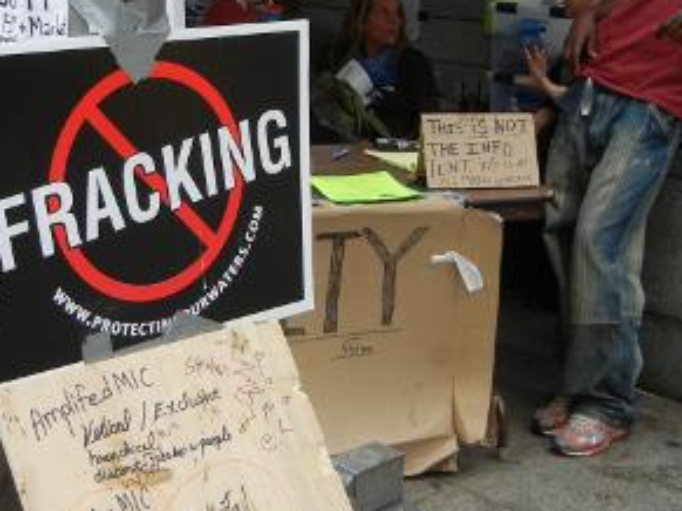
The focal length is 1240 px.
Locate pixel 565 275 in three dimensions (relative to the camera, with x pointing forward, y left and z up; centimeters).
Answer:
(435, -77, -6)

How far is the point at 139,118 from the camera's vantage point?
87.9 inches

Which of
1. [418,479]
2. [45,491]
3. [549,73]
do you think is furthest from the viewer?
[549,73]

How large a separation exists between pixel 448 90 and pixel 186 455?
4.68 m

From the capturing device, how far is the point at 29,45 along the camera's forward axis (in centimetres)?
204

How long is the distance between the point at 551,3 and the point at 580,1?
85 cm

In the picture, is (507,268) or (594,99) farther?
(507,268)

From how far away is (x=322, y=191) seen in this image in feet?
12.3

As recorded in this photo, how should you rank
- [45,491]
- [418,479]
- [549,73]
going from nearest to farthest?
1. [45,491]
2. [418,479]
3. [549,73]

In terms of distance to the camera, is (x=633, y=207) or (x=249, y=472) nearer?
(x=249, y=472)

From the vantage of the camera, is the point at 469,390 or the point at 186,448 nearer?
the point at 186,448

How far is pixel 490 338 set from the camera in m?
3.97

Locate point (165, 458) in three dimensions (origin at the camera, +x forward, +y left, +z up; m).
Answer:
(2.23, 0.31, -0.36)

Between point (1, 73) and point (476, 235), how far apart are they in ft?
6.75

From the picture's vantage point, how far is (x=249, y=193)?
2.46 m

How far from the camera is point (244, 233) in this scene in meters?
2.46

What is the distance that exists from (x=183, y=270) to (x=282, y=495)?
461mm

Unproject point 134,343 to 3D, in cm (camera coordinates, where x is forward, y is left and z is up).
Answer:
(228, 38, -16)

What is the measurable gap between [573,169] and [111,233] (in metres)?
2.40

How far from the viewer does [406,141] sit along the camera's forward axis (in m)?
4.89

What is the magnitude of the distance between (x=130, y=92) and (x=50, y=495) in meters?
0.71

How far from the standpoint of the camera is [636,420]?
174 inches

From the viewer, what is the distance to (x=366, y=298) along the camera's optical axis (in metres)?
3.70
